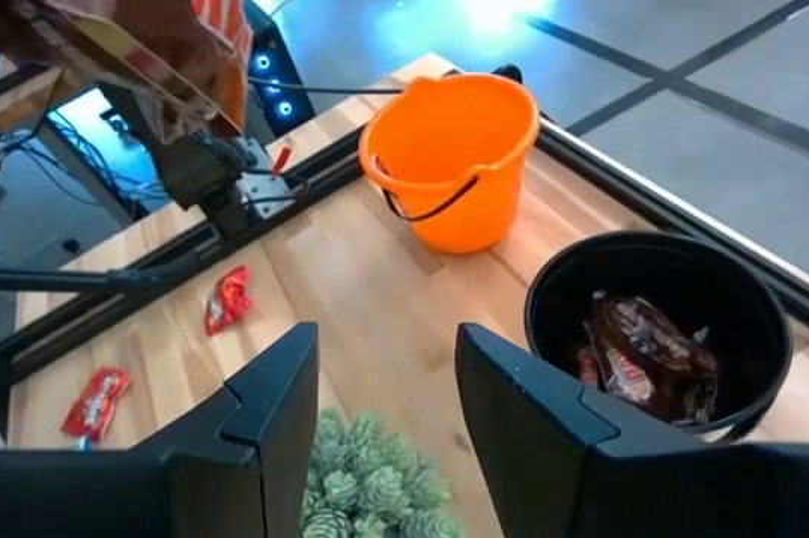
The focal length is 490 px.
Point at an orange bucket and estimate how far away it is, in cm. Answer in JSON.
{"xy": [454, 143], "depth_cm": 54.2}
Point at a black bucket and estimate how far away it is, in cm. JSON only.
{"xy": [728, 308], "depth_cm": 32.5}
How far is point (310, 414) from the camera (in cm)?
9.2
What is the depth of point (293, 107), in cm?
230.3
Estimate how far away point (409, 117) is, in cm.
52.0
